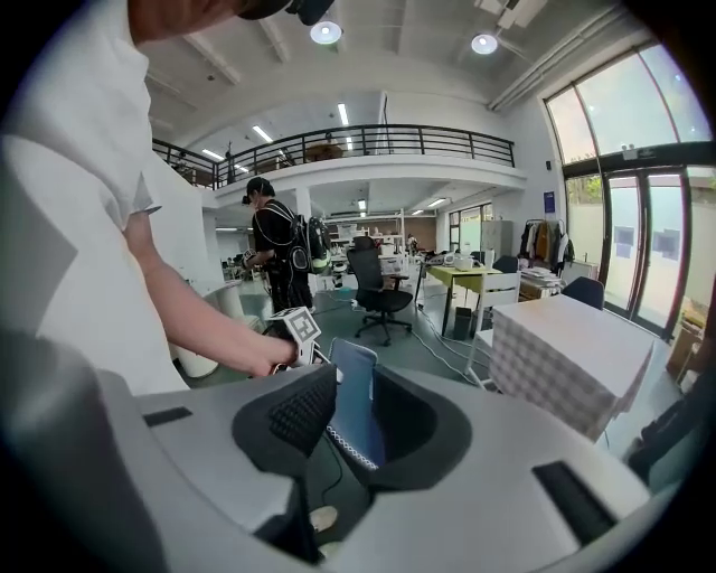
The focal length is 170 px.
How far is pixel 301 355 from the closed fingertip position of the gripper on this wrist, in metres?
0.209

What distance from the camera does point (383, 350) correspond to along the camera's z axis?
164.3cm

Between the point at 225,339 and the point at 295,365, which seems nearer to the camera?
the point at 225,339

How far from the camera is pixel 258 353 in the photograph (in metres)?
0.245

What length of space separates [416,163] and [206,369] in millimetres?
4411

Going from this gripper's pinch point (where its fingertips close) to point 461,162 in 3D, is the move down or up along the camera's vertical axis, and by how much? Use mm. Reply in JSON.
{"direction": "up", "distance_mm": 2514}

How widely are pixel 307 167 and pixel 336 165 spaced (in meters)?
0.583

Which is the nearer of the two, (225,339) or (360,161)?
(225,339)

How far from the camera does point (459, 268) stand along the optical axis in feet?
5.306

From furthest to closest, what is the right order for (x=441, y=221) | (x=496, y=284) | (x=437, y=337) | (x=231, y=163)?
(x=441, y=221) > (x=231, y=163) > (x=437, y=337) > (x=496, y=284)

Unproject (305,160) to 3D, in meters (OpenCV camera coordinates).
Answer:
(-1.090, -2.692, 3.176)

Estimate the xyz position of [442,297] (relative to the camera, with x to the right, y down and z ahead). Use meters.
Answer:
(1.556, 0.251, 2.843)

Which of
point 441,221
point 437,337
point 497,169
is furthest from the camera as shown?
point 441,221

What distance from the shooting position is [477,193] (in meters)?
4.322

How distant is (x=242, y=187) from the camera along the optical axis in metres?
3.099

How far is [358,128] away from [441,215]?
3836mm

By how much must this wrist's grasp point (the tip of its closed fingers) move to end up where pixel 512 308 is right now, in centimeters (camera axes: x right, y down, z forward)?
(79.6, 7.3, 56.1)

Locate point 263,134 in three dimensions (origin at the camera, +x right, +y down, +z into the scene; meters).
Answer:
(-3.308, -5.328, 4.473)

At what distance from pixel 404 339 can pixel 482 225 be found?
4.683 meters

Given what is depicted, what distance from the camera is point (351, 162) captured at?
282.4 cm

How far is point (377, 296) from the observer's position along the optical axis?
1.851m

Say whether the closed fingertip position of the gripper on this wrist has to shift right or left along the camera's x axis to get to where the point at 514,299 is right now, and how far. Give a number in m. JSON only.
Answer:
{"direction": "right", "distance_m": 1.174}

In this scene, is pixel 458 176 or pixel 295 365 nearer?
pixel 295 365

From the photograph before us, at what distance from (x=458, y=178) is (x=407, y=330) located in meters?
3.269

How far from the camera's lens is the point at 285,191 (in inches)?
129.72

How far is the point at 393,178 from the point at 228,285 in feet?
10.825

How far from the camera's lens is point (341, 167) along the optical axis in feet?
9.456
